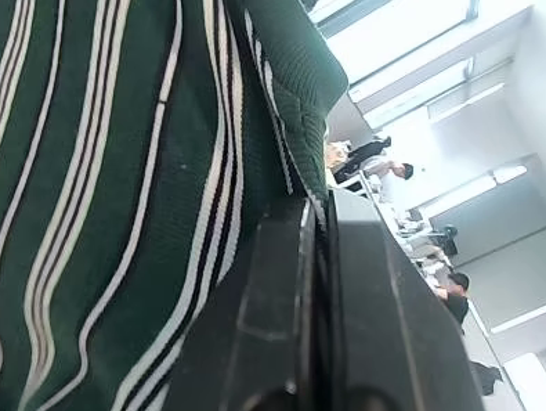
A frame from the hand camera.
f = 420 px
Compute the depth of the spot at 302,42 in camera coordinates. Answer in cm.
10.3 cm

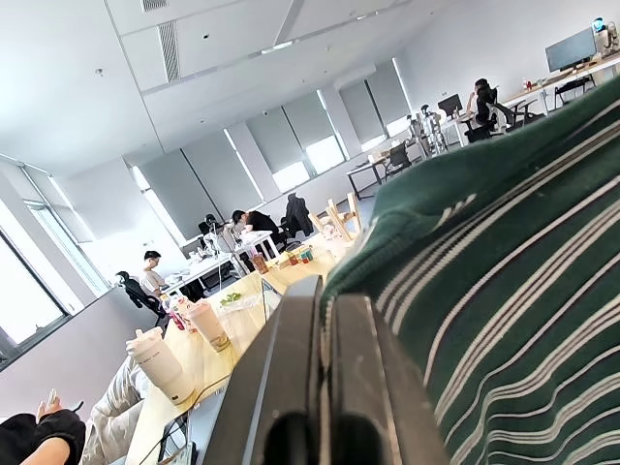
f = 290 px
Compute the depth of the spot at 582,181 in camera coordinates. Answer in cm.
8.4 cm

